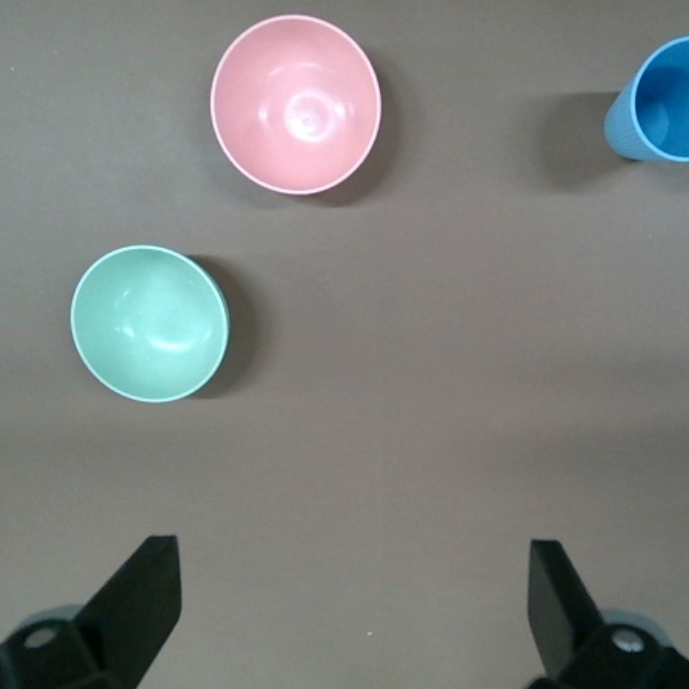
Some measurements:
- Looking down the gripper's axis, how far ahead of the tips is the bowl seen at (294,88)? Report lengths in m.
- 0.370 m
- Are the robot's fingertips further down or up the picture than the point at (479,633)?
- up
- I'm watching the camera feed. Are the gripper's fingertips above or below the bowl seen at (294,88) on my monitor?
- below
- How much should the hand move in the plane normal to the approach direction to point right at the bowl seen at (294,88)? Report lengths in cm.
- 7.5 cm left / 22.9 cm up
